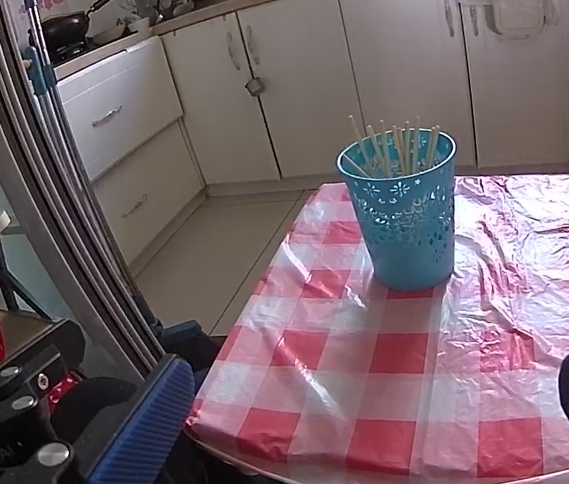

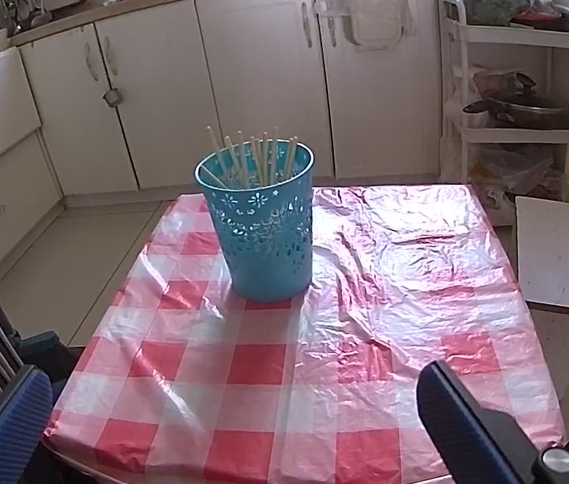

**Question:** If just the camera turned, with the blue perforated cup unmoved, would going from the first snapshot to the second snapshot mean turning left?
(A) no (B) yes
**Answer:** A

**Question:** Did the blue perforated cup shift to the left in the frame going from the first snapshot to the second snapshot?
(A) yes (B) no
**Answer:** A

